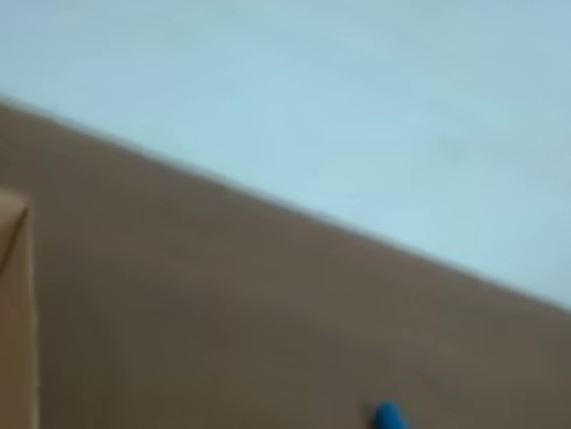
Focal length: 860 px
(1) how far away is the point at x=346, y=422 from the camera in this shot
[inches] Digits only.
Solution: 19.9
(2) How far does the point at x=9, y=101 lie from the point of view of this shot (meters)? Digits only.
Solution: 0.602
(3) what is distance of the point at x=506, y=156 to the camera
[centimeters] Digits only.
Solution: 71.4
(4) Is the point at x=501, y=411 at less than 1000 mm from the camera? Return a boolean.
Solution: true
